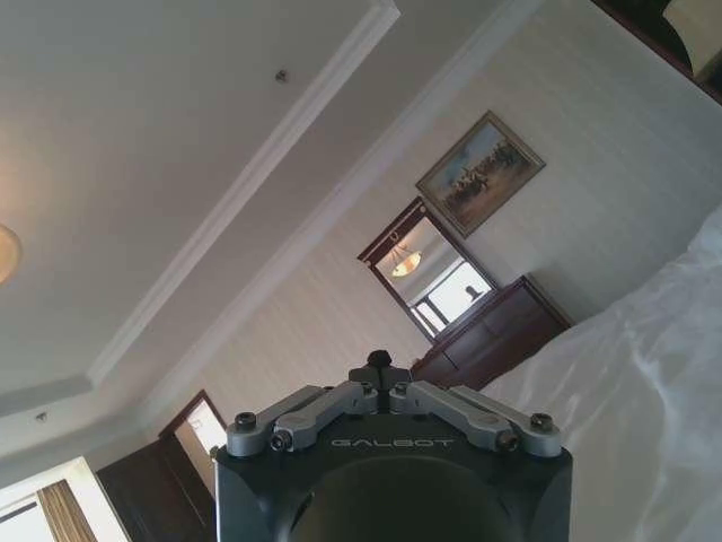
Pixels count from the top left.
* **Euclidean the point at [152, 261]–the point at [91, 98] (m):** 1.41
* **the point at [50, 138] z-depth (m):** 1.92
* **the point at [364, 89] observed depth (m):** 3.00
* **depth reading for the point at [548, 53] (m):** 3.15
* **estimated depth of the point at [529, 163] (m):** 3.23
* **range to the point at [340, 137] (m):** 3.25
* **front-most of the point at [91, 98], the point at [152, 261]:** point at [91, 98]
